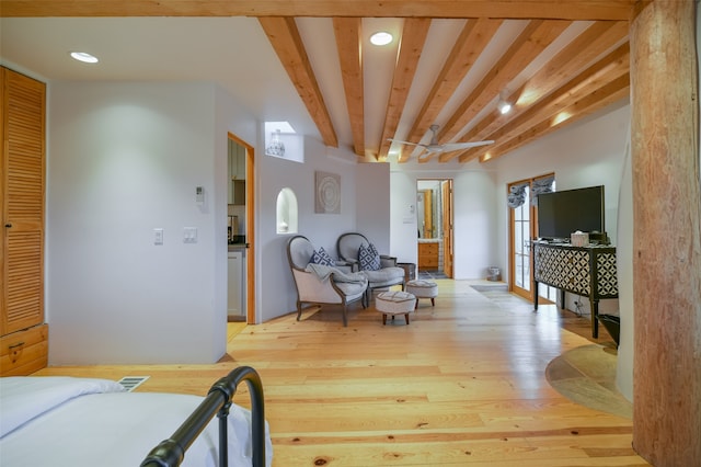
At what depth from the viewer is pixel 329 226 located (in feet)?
15.9

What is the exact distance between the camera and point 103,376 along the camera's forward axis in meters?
2.39

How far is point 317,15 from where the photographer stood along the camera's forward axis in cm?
161

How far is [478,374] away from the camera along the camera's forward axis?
2.39m

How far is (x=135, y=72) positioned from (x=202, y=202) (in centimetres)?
113

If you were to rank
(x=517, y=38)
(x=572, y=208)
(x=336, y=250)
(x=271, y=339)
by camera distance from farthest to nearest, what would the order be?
(x=336, y=250) → (x=572, y=208) → (x=271, y=339) → (x=517, y=38)

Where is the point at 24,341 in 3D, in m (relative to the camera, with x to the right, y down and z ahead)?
(-2.55, 0.85, 2.37)

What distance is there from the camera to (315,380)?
2.32 meters

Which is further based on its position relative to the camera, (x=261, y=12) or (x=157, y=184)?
(x=157, y=184)

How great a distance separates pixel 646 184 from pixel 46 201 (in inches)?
162

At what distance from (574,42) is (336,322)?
3.46 metres

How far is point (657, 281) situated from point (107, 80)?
13.0 ft

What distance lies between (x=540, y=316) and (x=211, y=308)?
153 inches

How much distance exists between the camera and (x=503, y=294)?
513 centimetres

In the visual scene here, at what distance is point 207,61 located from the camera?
90.7 inches

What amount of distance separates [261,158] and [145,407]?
308cm

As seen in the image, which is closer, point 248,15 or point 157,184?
point 248,15

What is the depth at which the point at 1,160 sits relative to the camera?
7.24 feet

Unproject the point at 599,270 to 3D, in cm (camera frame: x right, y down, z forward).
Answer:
(264, 39, 319)

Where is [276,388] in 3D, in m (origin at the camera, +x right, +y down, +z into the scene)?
(-0.54, 1.14, 2.21)

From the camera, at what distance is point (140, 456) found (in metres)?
0.74

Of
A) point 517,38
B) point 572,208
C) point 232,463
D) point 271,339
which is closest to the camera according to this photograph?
point 232,463

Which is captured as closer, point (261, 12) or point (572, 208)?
point (261, 12)
